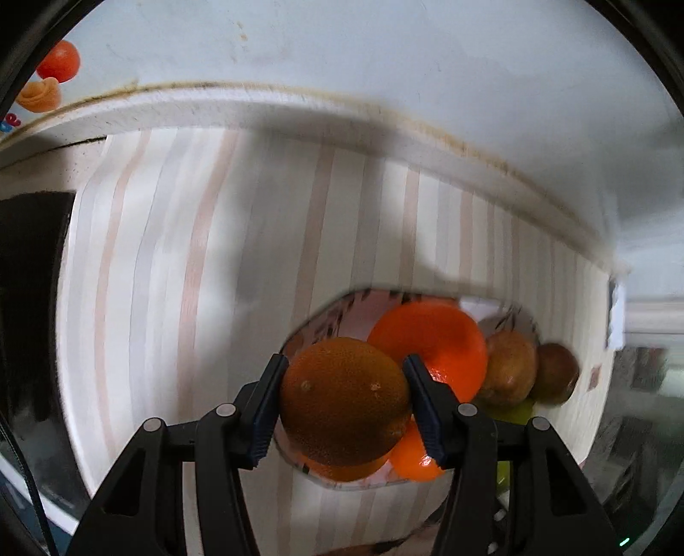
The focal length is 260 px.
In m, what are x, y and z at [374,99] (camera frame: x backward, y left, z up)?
(-0.152, -0.022, 0.137)

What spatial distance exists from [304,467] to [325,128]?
0.251 m

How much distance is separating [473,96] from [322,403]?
20.0 centimetres

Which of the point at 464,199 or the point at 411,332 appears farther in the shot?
the point at 464,199

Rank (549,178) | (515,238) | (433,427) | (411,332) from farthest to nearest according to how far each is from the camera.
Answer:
1. (515,238)
2. (549,178)
3. (411,332)
4. (433,427)

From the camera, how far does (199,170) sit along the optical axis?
0.166 metres

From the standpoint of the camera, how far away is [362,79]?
0.133 m

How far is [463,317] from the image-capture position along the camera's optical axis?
0.471 feet

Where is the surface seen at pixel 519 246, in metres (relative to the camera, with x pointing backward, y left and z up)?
(-0.256, -0.207, 0.051)

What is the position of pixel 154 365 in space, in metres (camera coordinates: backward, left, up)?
(-0.154, 0.141, -0.057)

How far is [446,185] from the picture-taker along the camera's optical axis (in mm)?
227

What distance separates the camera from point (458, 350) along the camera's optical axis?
0.131 metres

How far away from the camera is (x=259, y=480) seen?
170 millimetres

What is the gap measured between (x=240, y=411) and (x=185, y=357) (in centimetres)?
12.0

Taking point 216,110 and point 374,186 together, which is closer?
point 216,110

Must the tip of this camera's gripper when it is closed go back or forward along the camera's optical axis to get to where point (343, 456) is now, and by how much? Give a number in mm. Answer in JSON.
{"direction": "back", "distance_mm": 50}

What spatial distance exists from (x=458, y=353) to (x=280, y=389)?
0.095 m

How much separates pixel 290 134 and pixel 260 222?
0.079 meters

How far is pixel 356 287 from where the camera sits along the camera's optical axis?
0.653ft

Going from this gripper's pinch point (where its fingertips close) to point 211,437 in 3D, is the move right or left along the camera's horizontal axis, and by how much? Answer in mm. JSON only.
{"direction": "left", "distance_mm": 37}

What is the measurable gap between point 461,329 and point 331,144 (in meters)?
0.173

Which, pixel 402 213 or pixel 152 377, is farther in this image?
pixel 402 213

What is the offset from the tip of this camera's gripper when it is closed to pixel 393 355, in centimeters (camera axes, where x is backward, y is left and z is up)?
(-0.3, -2.7, 0.0)

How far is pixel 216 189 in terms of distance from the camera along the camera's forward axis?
17.1cm

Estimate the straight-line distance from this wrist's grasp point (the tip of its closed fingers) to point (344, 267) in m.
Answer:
0.084

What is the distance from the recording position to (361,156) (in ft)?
0.665

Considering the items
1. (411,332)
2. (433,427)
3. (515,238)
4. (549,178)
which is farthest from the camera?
(515,238)
